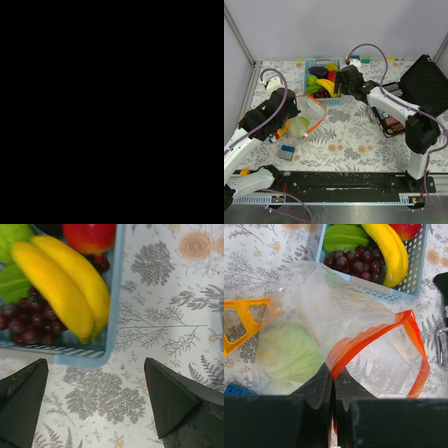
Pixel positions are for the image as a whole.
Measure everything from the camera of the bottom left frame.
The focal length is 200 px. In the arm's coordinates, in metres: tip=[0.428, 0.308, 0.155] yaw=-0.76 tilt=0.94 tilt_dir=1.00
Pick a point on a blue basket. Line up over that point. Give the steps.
Blue basket: pixel (74, 355)
Where the gripper would land: (122, 354)
Offset right in the picture ≈ -0.045 m
Offset up in the picture ≈ 0.003 m
Picture right, in the arm's axes = (cos(yaw), sin(yaw)) = (cos(-0.76), sin(-0.76)) = (0.725, -0.689)
Picture up, in the arm's axes = (-sin(yaw), cos(yaw)) = (0.689, 0.725)
Move = offset right * picture right + offset up * picture up = -0.045 * (0.725, -0.689) + 0.003 * (0.689, 0.725) = (-0.031, 0.033) m
Goal = tip + move = (0.428, 0.308) + (-0.031, 0.033) = (0.397, 0.341) m
Distance to move = sqrt((-0.031)^2 + 0.033^2) = 0.045 m
Already lined up (within 0.02 m)? 0.045 >= 0.02, so no
